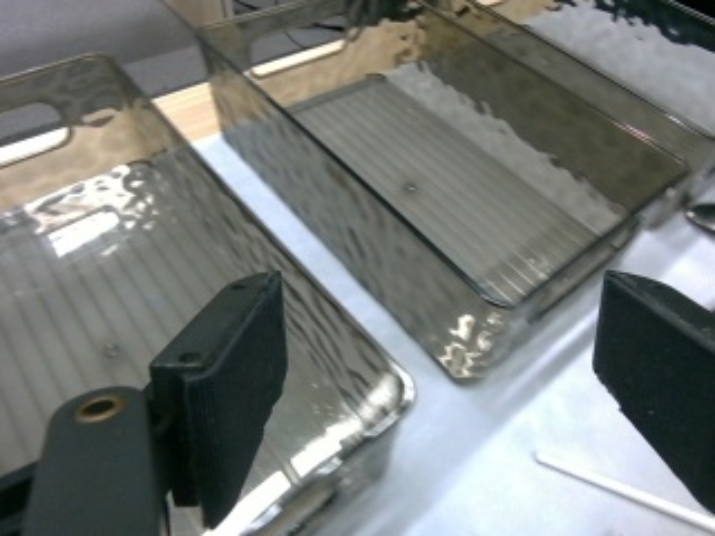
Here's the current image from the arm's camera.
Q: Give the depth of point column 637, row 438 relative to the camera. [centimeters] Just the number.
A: 22.6
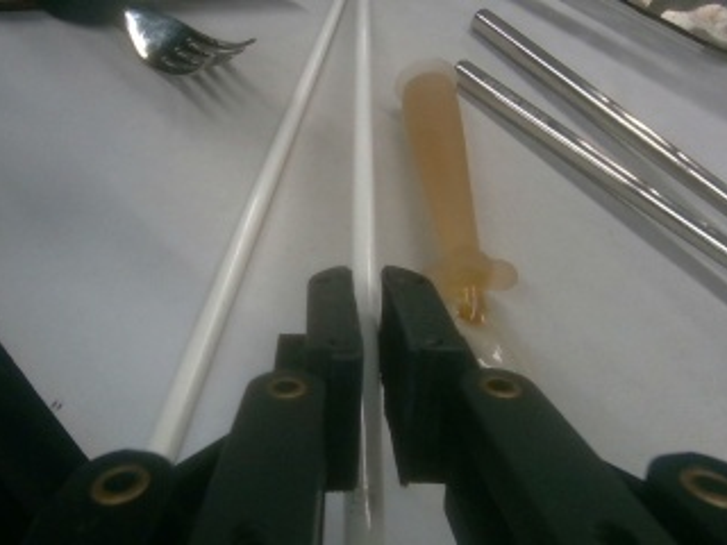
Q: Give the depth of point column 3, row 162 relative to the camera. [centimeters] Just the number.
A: 16.3
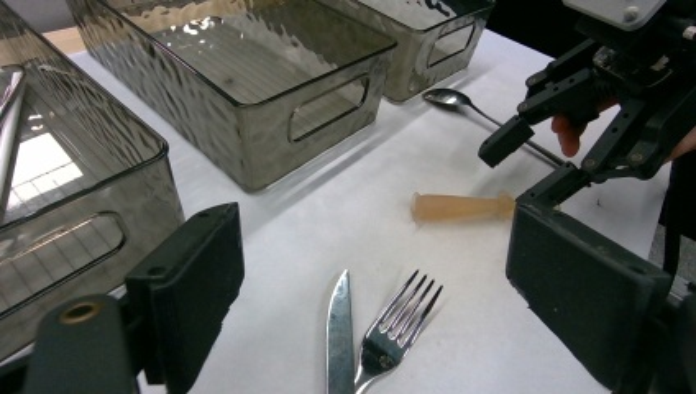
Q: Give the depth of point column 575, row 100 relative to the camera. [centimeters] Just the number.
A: 24.7
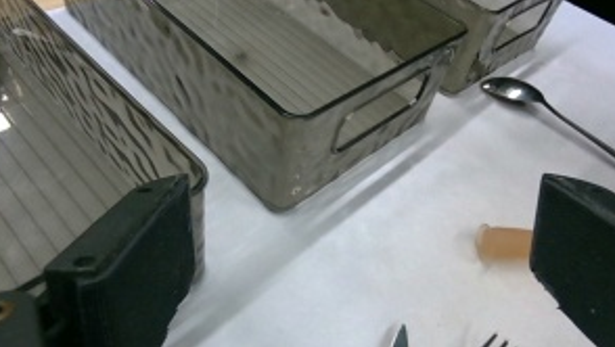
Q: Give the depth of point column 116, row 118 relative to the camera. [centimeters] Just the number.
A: 21.8
